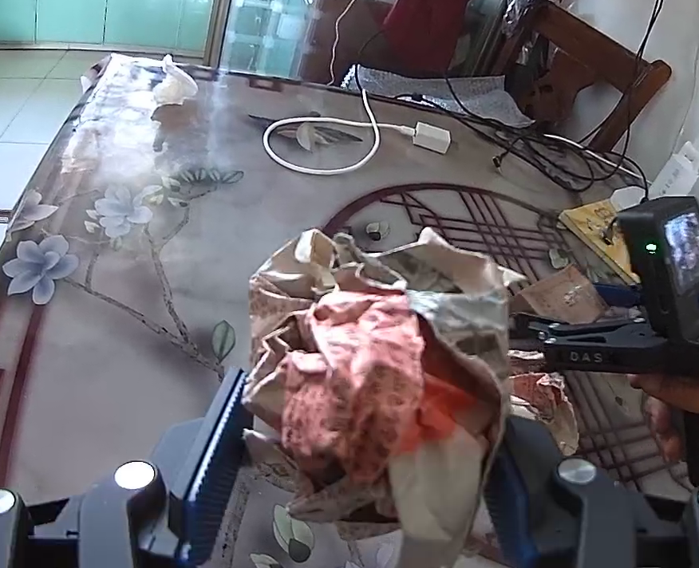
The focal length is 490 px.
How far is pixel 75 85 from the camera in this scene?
1.869 meters

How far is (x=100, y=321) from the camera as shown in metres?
0.297

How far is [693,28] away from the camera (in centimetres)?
62.1

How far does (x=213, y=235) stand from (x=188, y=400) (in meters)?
0.150

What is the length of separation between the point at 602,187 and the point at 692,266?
1.602 feet

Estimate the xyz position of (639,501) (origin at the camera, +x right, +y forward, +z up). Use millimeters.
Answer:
(52, 71, -40)

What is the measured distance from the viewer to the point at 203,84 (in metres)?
0.557

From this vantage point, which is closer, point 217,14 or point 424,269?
point 424,269

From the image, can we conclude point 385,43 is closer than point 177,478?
No

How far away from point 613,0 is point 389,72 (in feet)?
1.810

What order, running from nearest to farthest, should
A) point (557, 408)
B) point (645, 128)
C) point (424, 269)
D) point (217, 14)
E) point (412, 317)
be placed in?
1. point (412, 317)
2. point (424, 269)
3. point (557, 408)
4. point (645, 128)
5. point (217, 14)

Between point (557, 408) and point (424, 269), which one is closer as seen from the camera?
point (424, 269)

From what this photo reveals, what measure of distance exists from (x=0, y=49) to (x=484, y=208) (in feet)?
9.094

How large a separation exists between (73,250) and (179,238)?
8.6 cm

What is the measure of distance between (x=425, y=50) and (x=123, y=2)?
186.5cm

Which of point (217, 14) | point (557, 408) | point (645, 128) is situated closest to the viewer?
point (557, 408)

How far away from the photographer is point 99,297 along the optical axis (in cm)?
31.0

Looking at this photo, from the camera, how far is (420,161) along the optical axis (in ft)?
1.849

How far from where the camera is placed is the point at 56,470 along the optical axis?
0.222 metres

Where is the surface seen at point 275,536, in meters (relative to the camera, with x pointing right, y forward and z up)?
(-0.040, 0.237, -0.136)

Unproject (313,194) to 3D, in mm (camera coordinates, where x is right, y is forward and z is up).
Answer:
(-34, 460, 85)

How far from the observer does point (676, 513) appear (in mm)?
69

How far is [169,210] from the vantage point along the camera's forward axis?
389 mm
